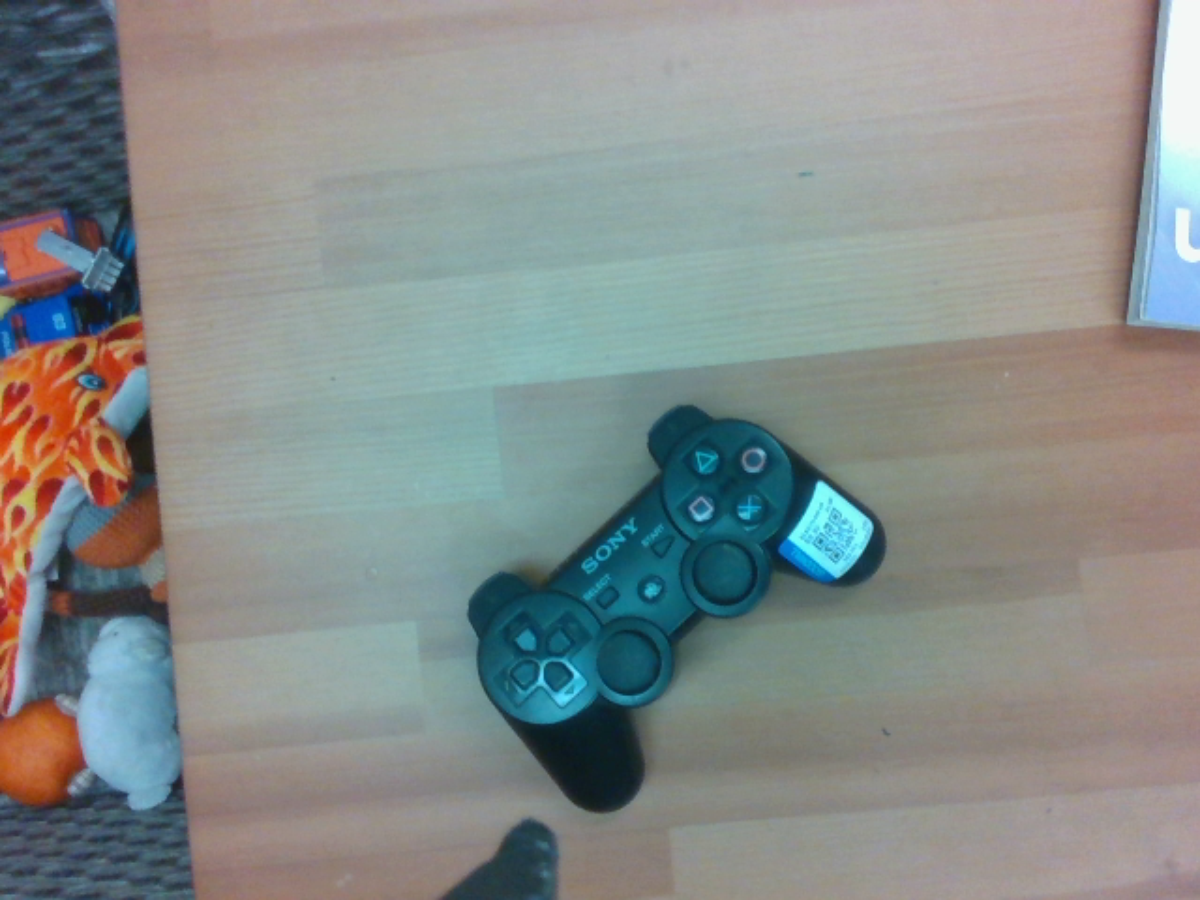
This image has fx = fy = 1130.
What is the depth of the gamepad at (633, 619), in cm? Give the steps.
Real span: about 13.7 cm
Opposite edges: (516, 730), (804, 460)
Apparent span = sqrt((804 - 516)^2 + (730 - 460)^2) = 395 px
Distance from the camera = focal length * real span / apparent span = 1130 * 13.7 / 395 = 39.2 cm
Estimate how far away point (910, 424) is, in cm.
42.8
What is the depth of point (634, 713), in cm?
42.7
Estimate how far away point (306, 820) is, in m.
0.433
